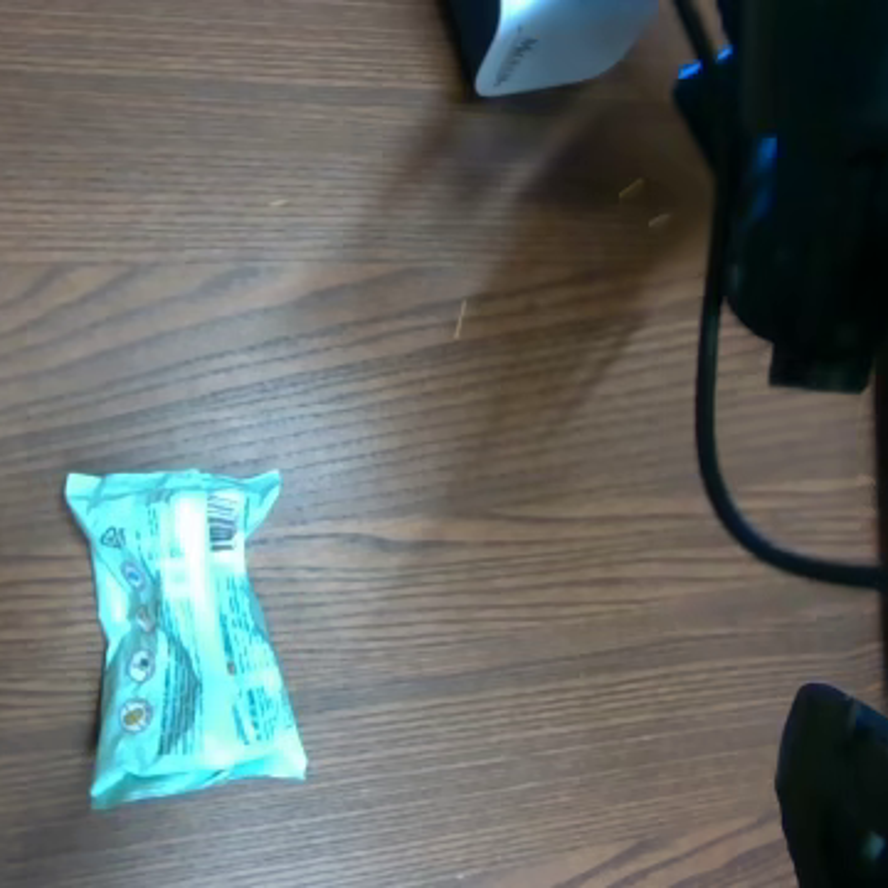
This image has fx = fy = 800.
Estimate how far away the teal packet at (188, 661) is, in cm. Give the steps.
True size ≈ 12.3 cm
Edges: (172, 473), (200, 788)
Apparent size = √((200 − 172)² + (788 − 473)²) = 316 px
Depth = focal length × true size / apparent size = 800 × 12.3 / 316 = 31.1 cm
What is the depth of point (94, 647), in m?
0.329
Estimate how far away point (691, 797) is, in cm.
38.9
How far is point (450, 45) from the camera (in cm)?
41.0
